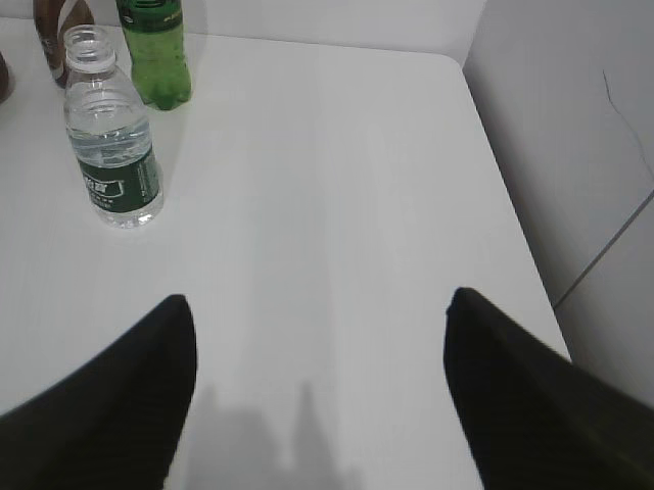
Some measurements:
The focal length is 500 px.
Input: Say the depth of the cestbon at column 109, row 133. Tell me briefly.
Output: The cestbon at column 109, row 133 appears at a camera distance of 359 mm.
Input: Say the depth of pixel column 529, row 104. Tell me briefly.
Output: Pixel column 529, row 104 appears at a camera distance of 537 mm.
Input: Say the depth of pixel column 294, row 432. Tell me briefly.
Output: Pixel column 294, row 432 appears at a camera distance of 339 mm.
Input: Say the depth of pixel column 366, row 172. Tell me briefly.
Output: Pixel column 366, row 172 appears at a camera distance of 505 mm.
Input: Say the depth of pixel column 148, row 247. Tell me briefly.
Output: Pixel column 148, row 247 appears at a camera distance of 422 mm.
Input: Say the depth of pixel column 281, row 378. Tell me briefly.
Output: Pixel column 281, row 378 appears at a camera distance of 362 mm.
